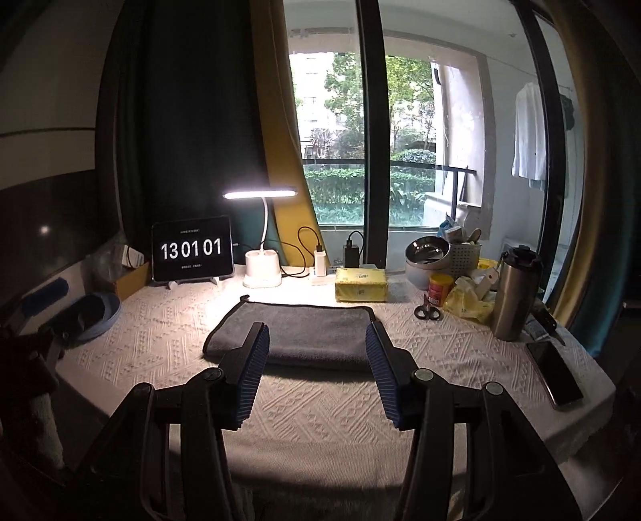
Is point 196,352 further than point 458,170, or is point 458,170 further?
point 458,170

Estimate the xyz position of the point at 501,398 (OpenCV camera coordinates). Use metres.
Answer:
(0.061, 0.045, 0.056)

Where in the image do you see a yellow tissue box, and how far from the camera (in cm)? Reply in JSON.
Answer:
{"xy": [361, 284], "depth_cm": 54.3}

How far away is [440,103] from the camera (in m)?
2.195

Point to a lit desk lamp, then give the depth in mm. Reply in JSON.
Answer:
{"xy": [262, 256], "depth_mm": 657}

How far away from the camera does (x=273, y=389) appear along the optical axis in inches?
12.60

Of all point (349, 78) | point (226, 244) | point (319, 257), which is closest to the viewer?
point (319, 257)

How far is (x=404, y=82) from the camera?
7.090 feet

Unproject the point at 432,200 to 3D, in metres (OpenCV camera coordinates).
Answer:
(1.258, -0.673, 2.455)

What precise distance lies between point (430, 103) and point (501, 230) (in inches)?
64.74

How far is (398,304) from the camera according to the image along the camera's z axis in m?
0.536

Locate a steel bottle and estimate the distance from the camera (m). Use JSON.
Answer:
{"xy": [515, 293], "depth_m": 0.329}

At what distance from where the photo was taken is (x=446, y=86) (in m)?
2.046

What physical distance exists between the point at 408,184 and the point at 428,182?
0.237 meters

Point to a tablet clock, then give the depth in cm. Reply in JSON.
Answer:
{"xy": [192, 250], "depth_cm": 64.8}

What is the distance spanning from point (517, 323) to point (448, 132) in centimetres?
275.7

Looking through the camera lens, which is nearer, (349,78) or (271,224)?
(271,224)

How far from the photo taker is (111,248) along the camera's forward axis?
1.629 feet

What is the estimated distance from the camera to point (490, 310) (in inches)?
15.87

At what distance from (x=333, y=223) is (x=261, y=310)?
189.8cm

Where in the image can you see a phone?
(555,372)

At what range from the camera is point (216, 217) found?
2.236 ft
